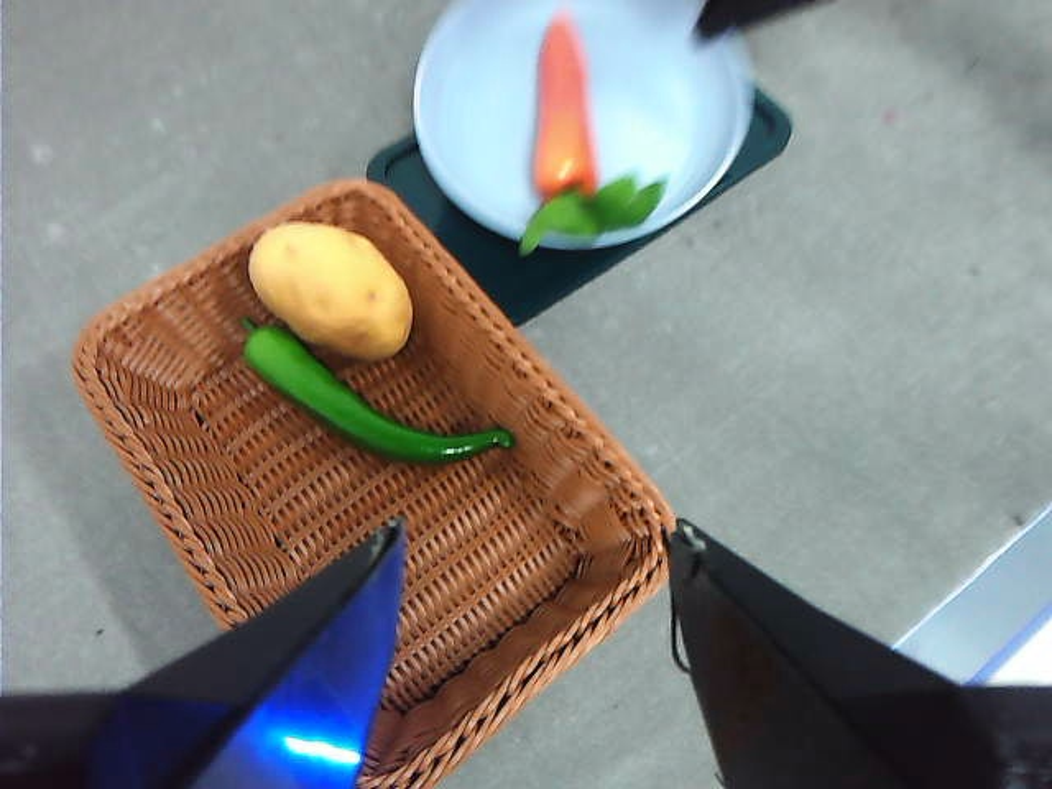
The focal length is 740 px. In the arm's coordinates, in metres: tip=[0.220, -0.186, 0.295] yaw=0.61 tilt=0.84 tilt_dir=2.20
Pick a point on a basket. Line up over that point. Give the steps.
Basket: at (156, 477)
Where the gripper would land: (553, 716)
Gap right in the image ~ -0.190 m
Gap up in the image ~ 0.102 m
Image right, in the arm's axes = (cos(yaw), sin(yaw)) = (cos(0.61), sin(0.61)) = (0.820, 0.573)
Image up, in the arm's axes = (-sin(yaw), cos(yaw)) = (-0.573, 0.820)
Move = gap right * image right + gap up * image up = -0.190 * (0.820, 0.573) + 0.102 * (-0.573, 0.820) = (-0.214, -0.025) m
New position = tip + move = (0.220, -0.186) + (-0.214, -0.025) = (0.006, -0.211) m
Length of the move = sqrt((-0.214)**2 + (-0.025)**2) = 0.215 m
Lined up before the move (within 0.02 m)? 0.215 >= 0.02, so no
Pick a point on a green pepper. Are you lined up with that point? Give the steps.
Green pepper: at (354, 413)
Where the gripper would land: (553, 716)
Gap right in the image ~ -0.104 m
Gap up in the image ~ 0.146 m
Image right, in the arm's axes = (cos(yaw), sin(yaw)) = (cos(0.61), sin(0.61)) = (0.820, 0.573)
Image up, in the arm's axes = (-sin(yaw), cos(yaw)) = (-0.573, 0.820)
Move = gap right * image right + gap up * image up = -0.104 * (0.820, 0.573) + 0.146 * (-0.573, 0.820) = (-0.169, 0.060) m
New position = tip + move = (0.220, -0.186) + (-0.169, 0.060) = (0.051, -0.126) m
Length of the move = sqrt((-0.169)**2 + 0.060**2) = 0.179 m
Lined up (within 0.02 m)? 0.179 >= 0.02, so no
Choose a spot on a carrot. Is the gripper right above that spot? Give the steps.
Carrot: at (562, 107)
Where the gripper would land: (553, 716)
Gap right in the image ~ 0.012 m
Gap up in the image ~ 0.377 m
Image right, in the arm's axes = (cos(yaw), sin(yaw)) = (cos(0.61), sin(0.61)) = (0.820, 0.573)
Image up, in the arm's axes = (-sin(yaw), cos(yaw)) = (-0.573, 0.820)
Move = gap right * image right + gap up * image up = 0.012 * (0.820, 0.573) + 0.377 * (-0.573, 0.820) = (-0.206, 0.316) m
New position = tip + move = (0.220, -0.186) + (-0.206, 0.316) = (0.014, 0.130) m
Length of the move = sqrt((-0.206)**2 + 0.316**2) = 0.377 m
Lined up (within 0.02 m)? 0.377 >= 0.02, so no
